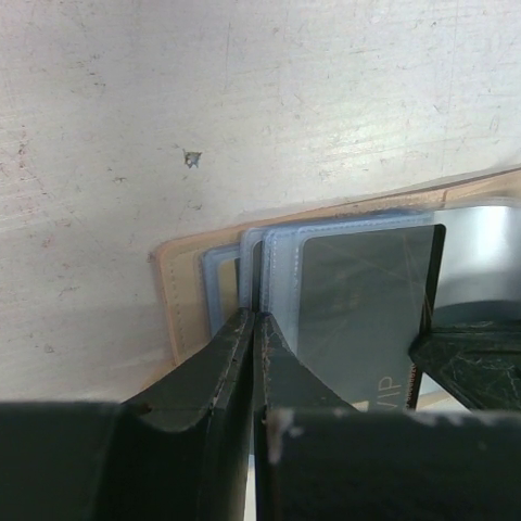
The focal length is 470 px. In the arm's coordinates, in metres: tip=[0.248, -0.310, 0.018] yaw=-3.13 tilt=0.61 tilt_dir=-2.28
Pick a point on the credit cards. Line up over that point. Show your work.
Credit cards: at (398, 266)
Spot straight below the gripper: (243, 307)
Offset right in the picture: about 0.058 m
Offset up in the picture: about 0.006 m
Picture right, in the arm's axes = (cos(yaw), sin(yaw)) = (cos(-3.13), sin(-3.13)) = (-1.000, -0.012)
Picture up, in the arm's axes = (-sin(yaw), cos(yaw)) = (0.012, -1.000)
Move = offset right * picture right + offset up * picture up = 0.058 * (-1.000, -0.012) + 0.006 * (0.012, -1.000) = (-0.058, -0.007) m
Target = tip + move = (0.248, -0.310) + (-0.058, -0.007) = (0.190, -0.317) m
Distance to move = sqrt((-0.058)^2 + (-0.007)^2) = 0.058 m
Lined up to begin with (within 0.02 m)? 0.058 >= 0.02, so no
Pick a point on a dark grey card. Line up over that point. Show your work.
Dark grey card: at (355, 304)
Spot straight below the gripper: (243, 307)
Offset right in the picture: about 0.041 m
Offset up in the picture: about -0.005 m
Picture right, in the arm's axes = (cos(yaw), sin(yaw)) = (cos(-3.13), sin(-3.13)) = (-1.000, -0.012)
Picture up, in the arm's axes = (-sin(yaw), cos(yaw)) = (0.012, -1.000)
Move = offset right * picture right + offset up * picture up = 0.041 * (-1.000, -0.012) + (-0.005) * (0.012, -1.000) = (-0.041, 0.005) m
Target = tip + move = (0.248, -0.310) + (-0.041, 0.005) = (0.207, -0.305) m
Distance to move = sqrt((-0.041)^2 + 0.005^2) = 0.041 m
Lined up to begin with (within 0.02 m)? 0.041 >= 0.02, so no
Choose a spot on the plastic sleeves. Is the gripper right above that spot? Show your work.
Plastic sleeves: at (279, 244)
Spot straight below the gripper: (243, 307)
Offset right in the picture: about 0.011 m
Offset up in the picture: about 0.022 m
Picture right, in the arm's axes = (cos(yaw), sin(yaw)) = (cos(-3.13), sin(-3.13)) = (-1.000, -0.012)
Picture up, in the arm's axes = (-sin(yaw), cos(yaw)) = (0.012, -1.000)
Move = offset right * picture right + offset up * picture up = 0.011 * (-1.000, -0.012) + 0.022 * (0.012, -1.000) = (-0.011, -0.022) m
Target = tip + move = (0.248, -0.310) + (-0.011, -0.022) = (0.237, -0.332) m
Distance to move = sqrt((-0.011)^2 + (-0.022)^2) = 0.025 m
Lined up (within 0.02 m)? 0.025 >= 0.02, so no
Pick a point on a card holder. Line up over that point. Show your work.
Card holder: at (179, 293)
Spot straight below the gripper: (243, 307)
Offset right in the picture: about -0.021 m
Offset up in the picture: about 0.009 m
Picture right, in the arm's axes = (cos(yaw), sin(yaw)) = (cos(-3.13), sin(-3.13)) = (-1.000, -0.012)
Picture up, in the arm's axes = (-sin(yaw), cos(yaw)) = (0.012, -1.000)
Move = offset right * picture right + offset up * picture up = -0.021 * (-1.000, -0.012) + 0.009 * (0.012, -1.000) = (0.021, -0.009) m
Target = tip + move = (0.248, -0.310) + (0.021, -0.009) = (0.269, -0.319) m
Distance to move = sqrt(0.021^2 + (-0.009)^2) = 0.023 m
Lined up to begin with (within 0.02 m)? 0.023 >= 0.02, so no
